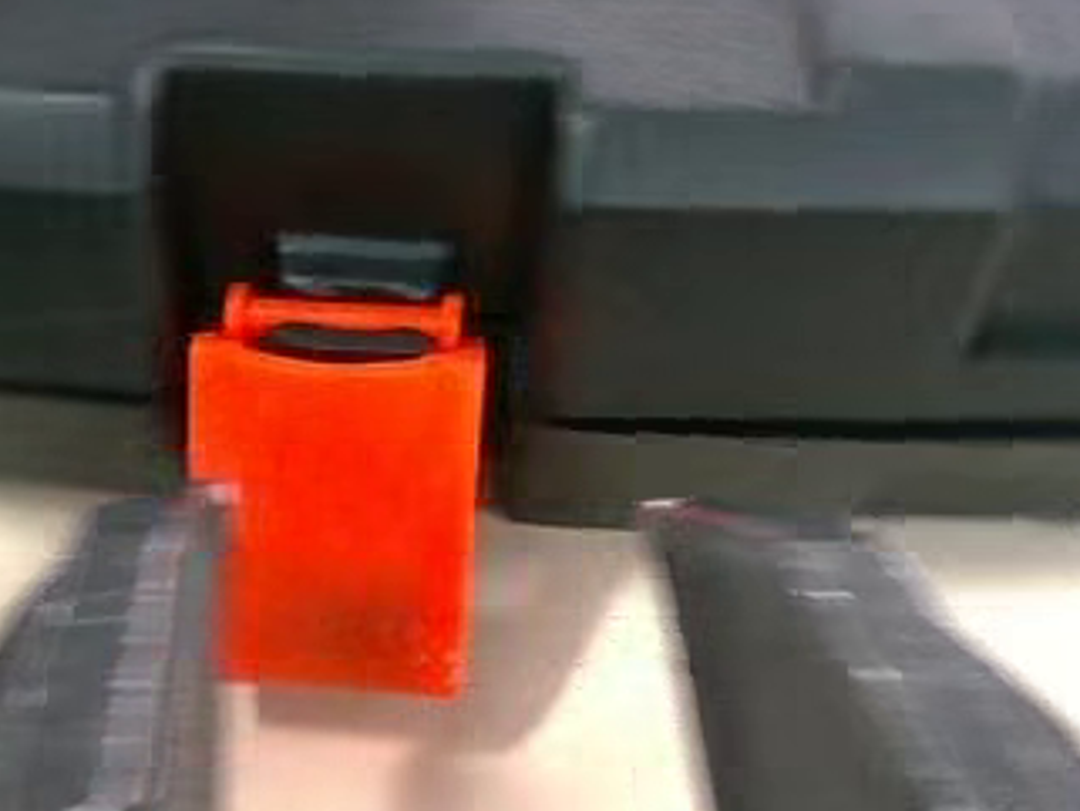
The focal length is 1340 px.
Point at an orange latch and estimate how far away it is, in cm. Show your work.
Position in the image: (334, 412)
Opposite edges: (323, 682), (341, 299)
Size in pixels = √((341 − 323)² + (682 − 299)²) = 383 px
Actual size ≈ 3.7 cm
Distance from the camera = focal length × actual size ÷ size in pixels = 1340 × 3.7 ÷ 383 = 12.9 cm
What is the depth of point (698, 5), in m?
0.120
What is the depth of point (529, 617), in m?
0.153
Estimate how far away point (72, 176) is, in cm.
11.9
